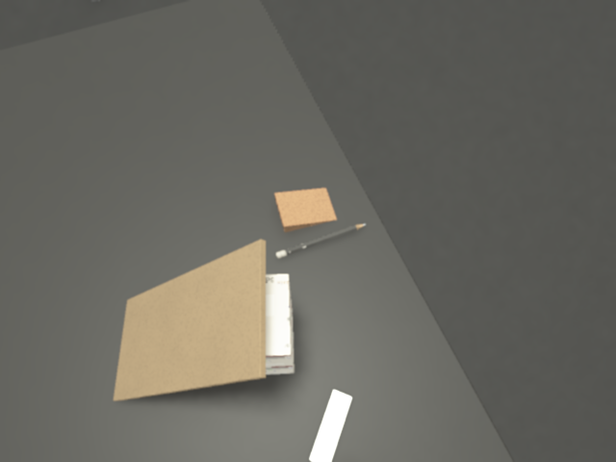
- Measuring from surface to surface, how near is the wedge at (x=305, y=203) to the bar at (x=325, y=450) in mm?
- 183 mm
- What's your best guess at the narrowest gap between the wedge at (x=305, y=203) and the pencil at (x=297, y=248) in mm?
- 16 mm
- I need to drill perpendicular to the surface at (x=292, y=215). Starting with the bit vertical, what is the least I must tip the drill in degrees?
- 14°
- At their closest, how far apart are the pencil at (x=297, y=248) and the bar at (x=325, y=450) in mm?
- 153 mm
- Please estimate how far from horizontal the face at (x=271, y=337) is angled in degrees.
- 0°
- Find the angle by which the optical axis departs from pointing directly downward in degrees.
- 25°
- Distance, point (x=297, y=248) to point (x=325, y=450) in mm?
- 208 mm
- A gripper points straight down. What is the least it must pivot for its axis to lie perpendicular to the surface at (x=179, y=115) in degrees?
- 0°
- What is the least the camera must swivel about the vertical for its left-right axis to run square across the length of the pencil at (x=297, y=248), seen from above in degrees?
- 68°
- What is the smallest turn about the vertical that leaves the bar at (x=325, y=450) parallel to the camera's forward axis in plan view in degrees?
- 21°
